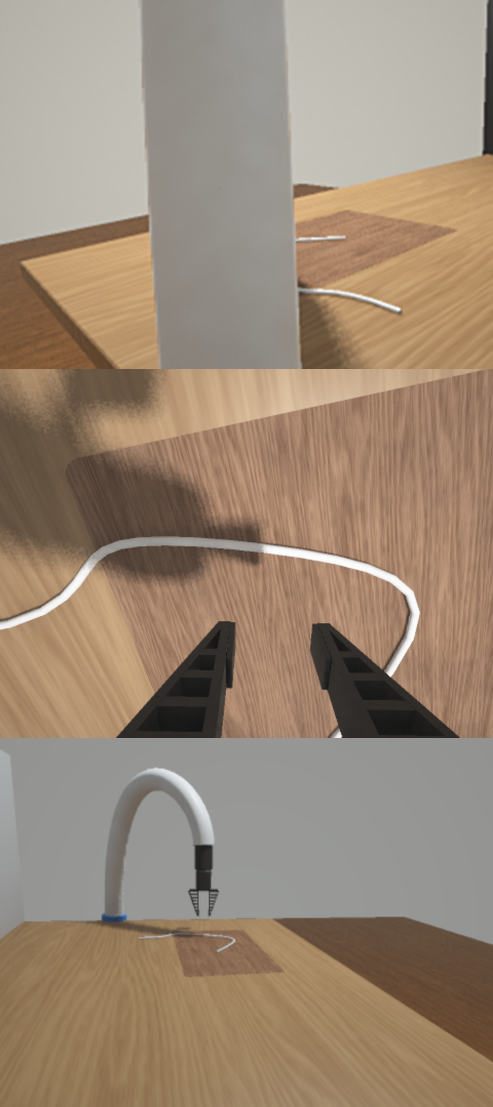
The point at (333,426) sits 15.1 cm from the camera.
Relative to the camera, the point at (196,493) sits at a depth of 16.2 cm.
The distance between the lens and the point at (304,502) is 16.5 cm.
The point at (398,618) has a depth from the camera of 19.2 cm.
